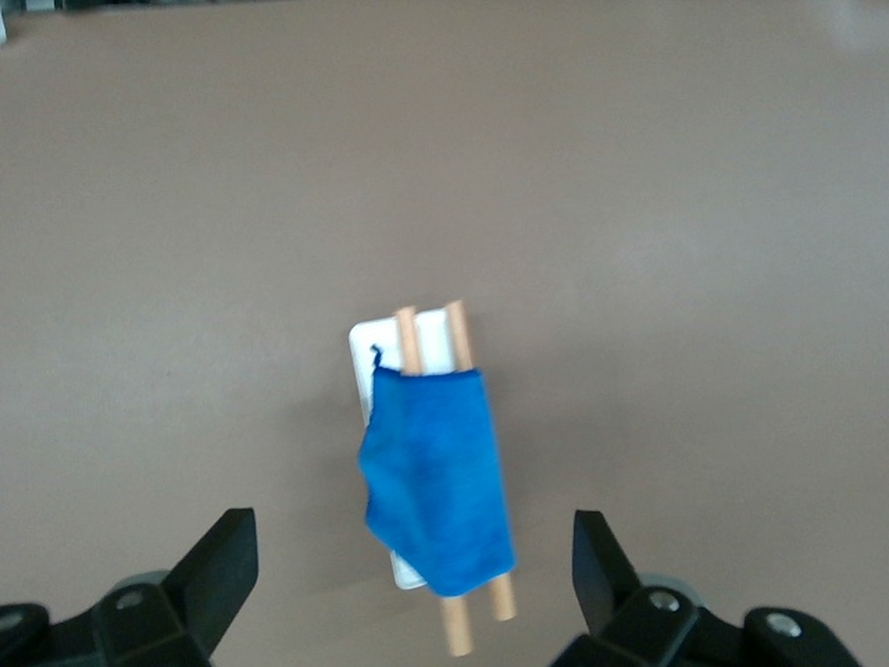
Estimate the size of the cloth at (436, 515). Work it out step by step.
Actual span ≈ 15.0 cm
Endpoints: (413, 376), (449, 594)
Apparent span = √((449 - 413)² + (594 - 376)²) = 221 px
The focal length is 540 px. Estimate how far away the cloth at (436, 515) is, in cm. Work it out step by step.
Distance from the camera = focal length × actual span / apparent span = 540 × 15.0 / 221 = 36.7 cm
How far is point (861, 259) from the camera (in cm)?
60.3
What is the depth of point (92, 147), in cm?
45.9
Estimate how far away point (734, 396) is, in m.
0.562
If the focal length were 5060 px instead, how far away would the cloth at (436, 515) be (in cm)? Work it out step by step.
Distance from the camera = focal length × actual span / apparent span = 5060 × 15.0 / 221 = 343.4 cm
